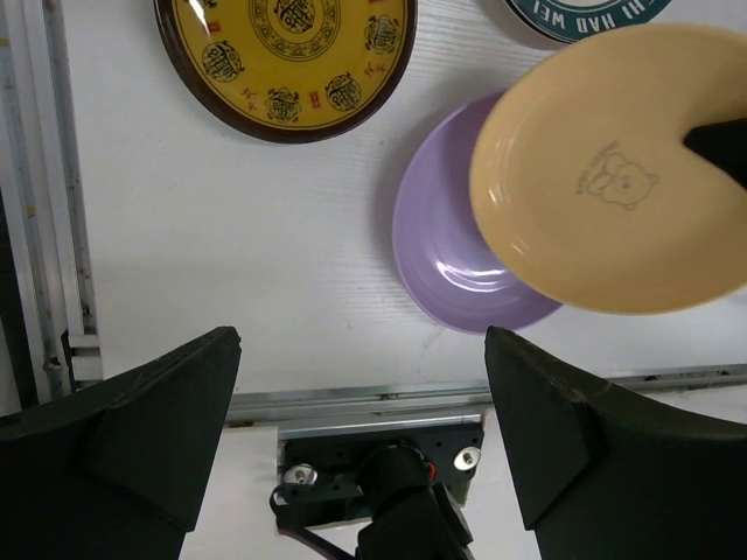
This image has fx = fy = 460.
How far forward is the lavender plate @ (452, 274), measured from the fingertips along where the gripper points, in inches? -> Approx. 6.5 in
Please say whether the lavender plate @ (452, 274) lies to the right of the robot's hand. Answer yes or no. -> Yes
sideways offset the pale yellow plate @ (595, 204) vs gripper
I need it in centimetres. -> Right: 15.6 cm
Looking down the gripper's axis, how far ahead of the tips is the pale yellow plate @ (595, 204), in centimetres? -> Approx. 15.6 cm
